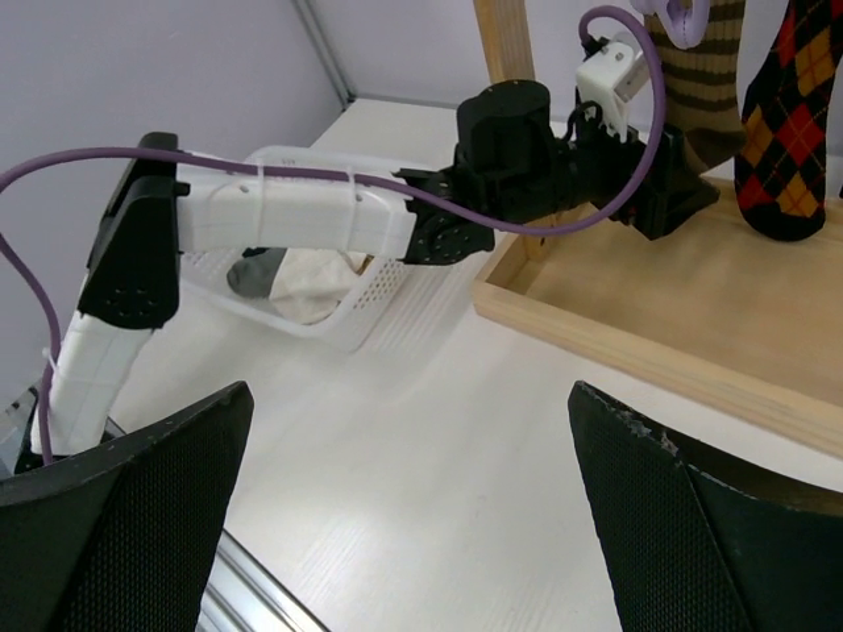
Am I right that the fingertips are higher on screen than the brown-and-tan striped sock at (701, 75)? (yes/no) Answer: No
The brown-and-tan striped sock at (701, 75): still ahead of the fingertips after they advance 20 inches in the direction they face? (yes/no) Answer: No
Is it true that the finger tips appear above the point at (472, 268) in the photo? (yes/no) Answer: No
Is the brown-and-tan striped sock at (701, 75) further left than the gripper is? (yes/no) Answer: No
